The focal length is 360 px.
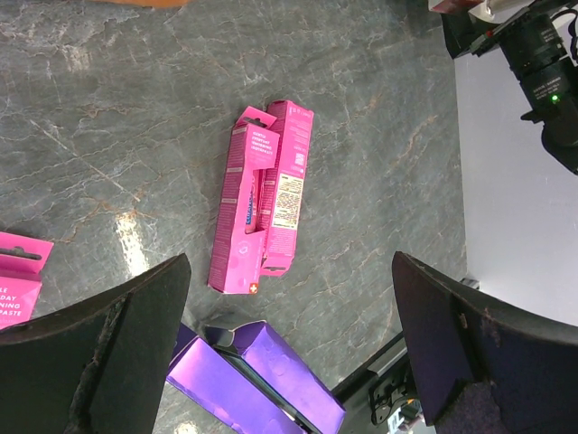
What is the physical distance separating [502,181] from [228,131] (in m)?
0.566

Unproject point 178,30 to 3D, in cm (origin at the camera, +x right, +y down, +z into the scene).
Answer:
(-10.3, -16.6, 31.1)

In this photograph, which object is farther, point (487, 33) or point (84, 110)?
point (487, 33)

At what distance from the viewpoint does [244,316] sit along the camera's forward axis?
0.346m

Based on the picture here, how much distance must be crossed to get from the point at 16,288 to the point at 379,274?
43.8 centimetres

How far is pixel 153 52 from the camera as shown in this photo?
298 mm

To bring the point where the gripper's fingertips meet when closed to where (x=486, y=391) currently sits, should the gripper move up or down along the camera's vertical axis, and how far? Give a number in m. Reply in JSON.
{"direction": "down", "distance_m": 0.019}

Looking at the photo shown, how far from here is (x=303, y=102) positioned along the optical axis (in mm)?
414

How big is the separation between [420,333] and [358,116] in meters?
0.408

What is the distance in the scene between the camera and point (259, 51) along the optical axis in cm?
36.9

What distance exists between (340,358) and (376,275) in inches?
5.13

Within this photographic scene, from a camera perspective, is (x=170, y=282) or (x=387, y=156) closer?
(x=170, y=282)

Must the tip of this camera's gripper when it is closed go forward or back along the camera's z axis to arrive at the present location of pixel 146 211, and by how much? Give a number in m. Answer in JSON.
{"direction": "forward", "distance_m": 0.153}

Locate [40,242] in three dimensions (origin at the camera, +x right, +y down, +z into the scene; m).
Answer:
(-0.177, 0.017, 0.244)

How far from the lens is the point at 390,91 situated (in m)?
0.526

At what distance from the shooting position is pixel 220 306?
356 millimetres

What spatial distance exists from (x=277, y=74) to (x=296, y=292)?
9.82 inches

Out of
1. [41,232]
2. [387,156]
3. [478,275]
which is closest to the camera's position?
[41,232]

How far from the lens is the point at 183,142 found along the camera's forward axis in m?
0.321

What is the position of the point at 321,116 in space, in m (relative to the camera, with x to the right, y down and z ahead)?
(0.034, -0.125, 0.435)

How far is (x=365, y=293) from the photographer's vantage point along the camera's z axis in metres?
0.514

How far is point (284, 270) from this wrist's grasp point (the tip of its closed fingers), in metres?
0.234

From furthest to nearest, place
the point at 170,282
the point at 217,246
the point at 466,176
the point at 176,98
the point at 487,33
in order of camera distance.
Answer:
1. the point at 466,176
2. the point at 487,33
3. the point at 217,246
4. the point at 176,98
5. the point at 170,282

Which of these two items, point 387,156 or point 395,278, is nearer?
point 395,278

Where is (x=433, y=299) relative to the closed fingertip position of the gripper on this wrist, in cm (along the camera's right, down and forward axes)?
(4.3, 0.6, -4.4)

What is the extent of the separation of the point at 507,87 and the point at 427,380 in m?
0.681

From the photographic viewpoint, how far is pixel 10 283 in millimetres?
218
